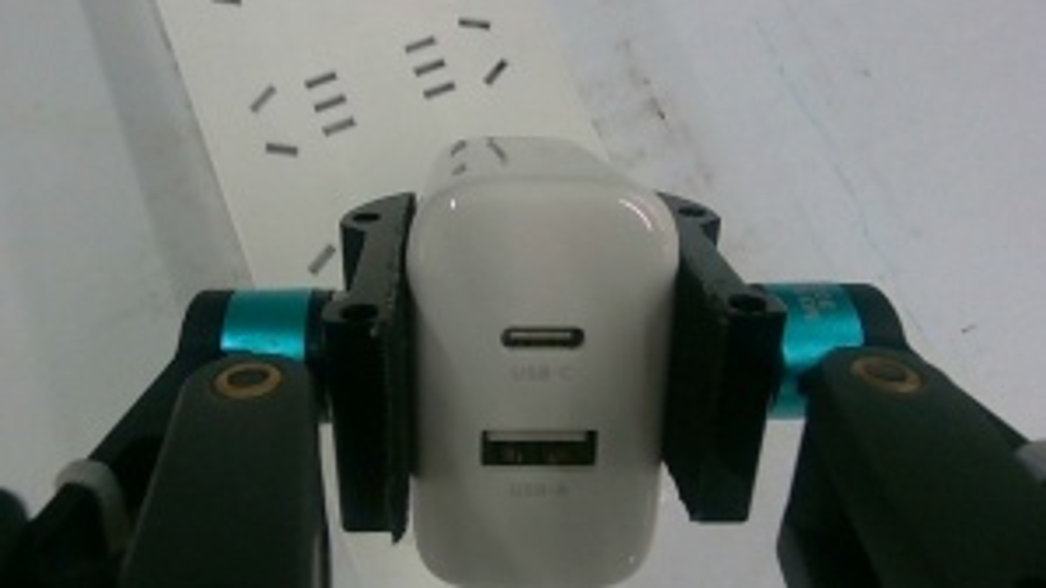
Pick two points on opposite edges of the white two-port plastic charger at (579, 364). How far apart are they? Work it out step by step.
Physical size ≈ 3.1 cm
Edges: (418, 364), (666, 364)
Size in the image = 666 - 418 = 248 px
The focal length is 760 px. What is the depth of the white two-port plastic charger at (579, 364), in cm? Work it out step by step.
Depth = focal length × physical size / size in the image = 760 × 3.1 / 248 = 9.5 cm
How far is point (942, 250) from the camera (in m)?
0.200
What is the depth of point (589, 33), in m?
0.213
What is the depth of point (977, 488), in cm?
6.1
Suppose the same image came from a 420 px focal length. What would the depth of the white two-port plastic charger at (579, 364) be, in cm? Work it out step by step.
Depth = focal length × physical size / size in the image = 420 × 3.1 / 248 = 5.2 cm
